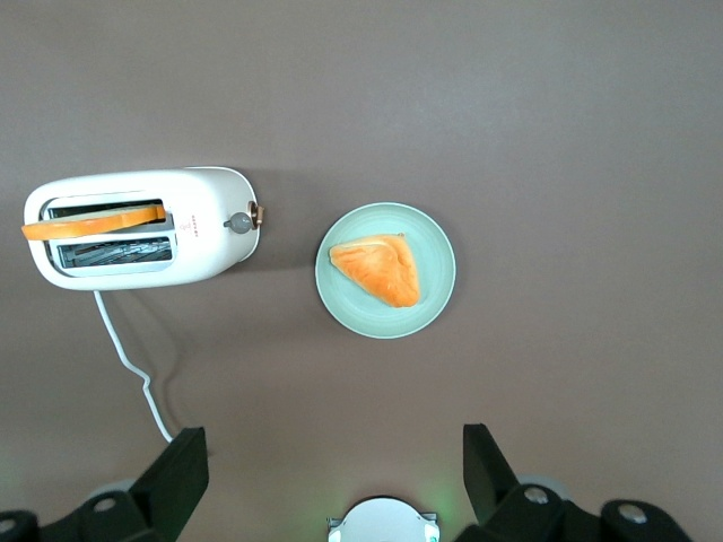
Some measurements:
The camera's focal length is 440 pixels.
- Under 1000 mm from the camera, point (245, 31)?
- yes
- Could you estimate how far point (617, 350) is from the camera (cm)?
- Roughly 66 cm from the viewpoint.
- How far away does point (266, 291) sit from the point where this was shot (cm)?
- The depth is 65 cm.
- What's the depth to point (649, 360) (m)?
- 0.66 m.
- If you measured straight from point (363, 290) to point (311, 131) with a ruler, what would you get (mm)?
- Best guess: 236 mm.
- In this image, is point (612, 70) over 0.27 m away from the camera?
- yes
